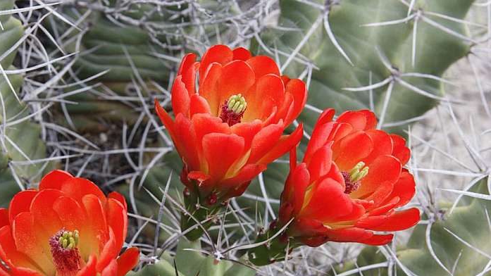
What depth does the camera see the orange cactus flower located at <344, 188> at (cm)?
Maybe 30.5 centimeters.
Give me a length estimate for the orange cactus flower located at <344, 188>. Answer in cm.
Estimated 6.4 centimeters.
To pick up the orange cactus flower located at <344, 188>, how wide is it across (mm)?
43 millimeters wide.
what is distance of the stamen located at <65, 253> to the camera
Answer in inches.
Looks like 11.8 inches.
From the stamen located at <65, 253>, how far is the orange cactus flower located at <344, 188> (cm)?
About 9.4 centimeters apart.
